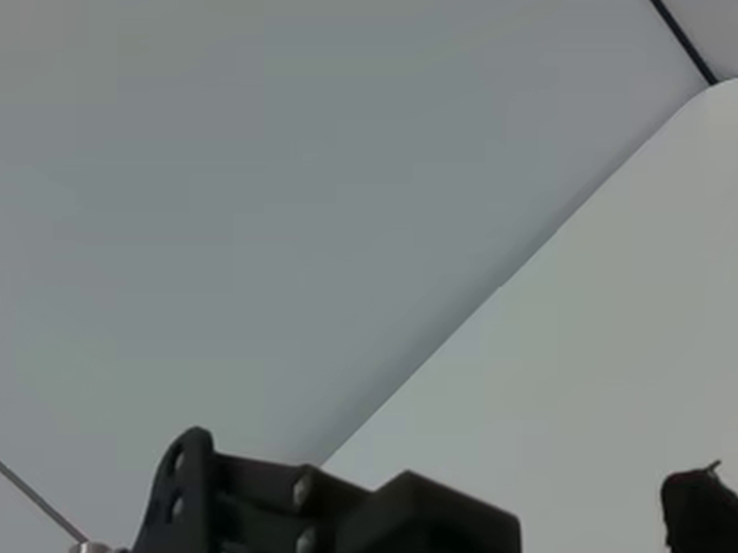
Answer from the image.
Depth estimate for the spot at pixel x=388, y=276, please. 0.707 m
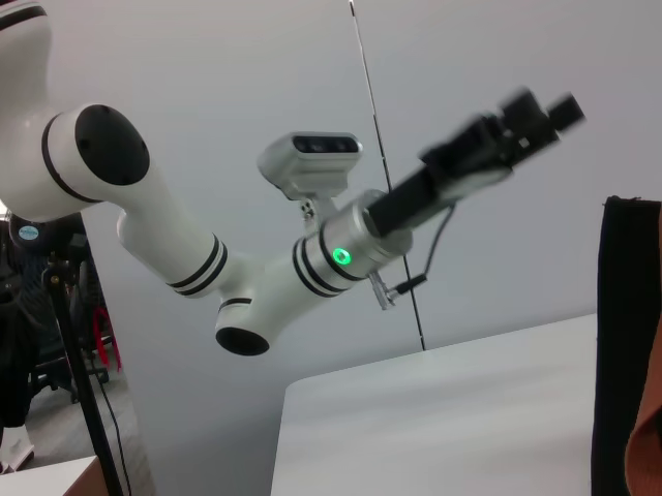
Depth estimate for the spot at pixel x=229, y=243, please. 0.804 m
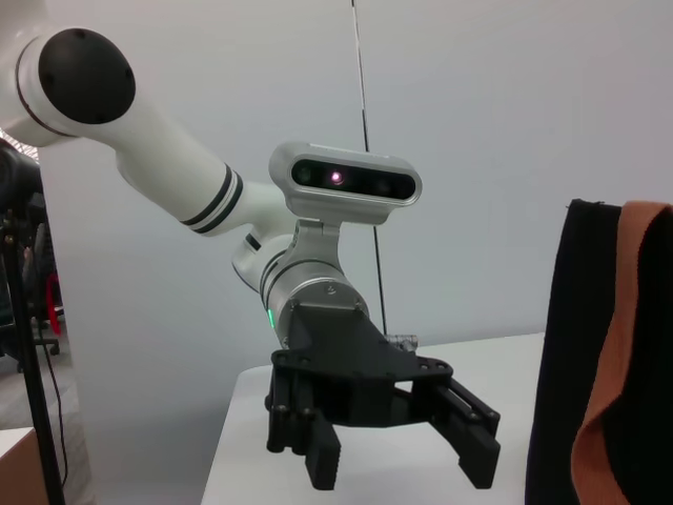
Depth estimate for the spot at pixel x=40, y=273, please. 1.749 m
